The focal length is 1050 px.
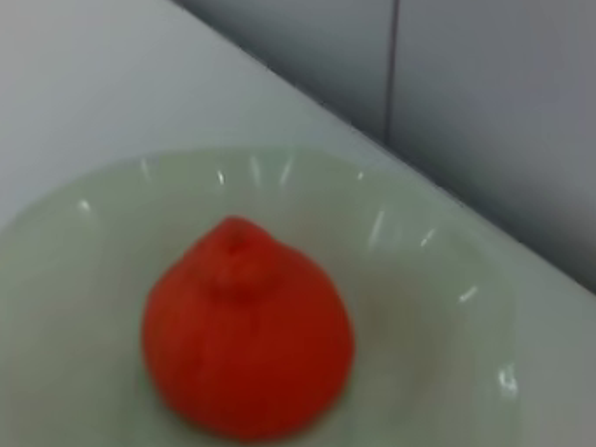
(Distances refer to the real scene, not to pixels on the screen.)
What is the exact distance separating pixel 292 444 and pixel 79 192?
13.9cm

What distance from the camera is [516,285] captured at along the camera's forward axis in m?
0.49

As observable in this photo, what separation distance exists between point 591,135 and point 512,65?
0.164 ft

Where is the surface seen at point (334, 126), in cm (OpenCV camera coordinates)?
(2.0, -5.2, 57.1)

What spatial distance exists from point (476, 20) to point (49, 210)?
21.0cm

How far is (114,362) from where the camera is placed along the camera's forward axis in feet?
1.43

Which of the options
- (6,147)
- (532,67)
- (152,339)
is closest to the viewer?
(152,339)

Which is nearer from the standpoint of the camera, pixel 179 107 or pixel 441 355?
pixel 441 355

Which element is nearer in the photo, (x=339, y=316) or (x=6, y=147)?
(x=339, y=316)

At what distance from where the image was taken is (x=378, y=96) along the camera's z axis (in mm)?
573

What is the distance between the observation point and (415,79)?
21.41 inches

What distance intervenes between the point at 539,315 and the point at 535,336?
13mm

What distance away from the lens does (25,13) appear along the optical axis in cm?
65.1

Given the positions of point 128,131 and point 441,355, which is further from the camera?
point 128,131

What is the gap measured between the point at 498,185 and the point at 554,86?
0.07 m

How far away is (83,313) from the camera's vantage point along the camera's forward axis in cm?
44.1

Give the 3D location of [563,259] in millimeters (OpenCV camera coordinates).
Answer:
(130, 17, 511)

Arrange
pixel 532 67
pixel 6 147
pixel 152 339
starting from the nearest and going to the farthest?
pixel 152 339 → pixel 532 67 → pixel 6 147

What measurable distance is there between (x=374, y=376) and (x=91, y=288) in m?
0.12

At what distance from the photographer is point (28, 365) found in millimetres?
428

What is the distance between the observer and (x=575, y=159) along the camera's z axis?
0.48 metres

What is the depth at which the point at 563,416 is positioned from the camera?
1.416 feet

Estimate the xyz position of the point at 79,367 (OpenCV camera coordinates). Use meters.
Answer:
(-0.088, 0.059, 0.433)
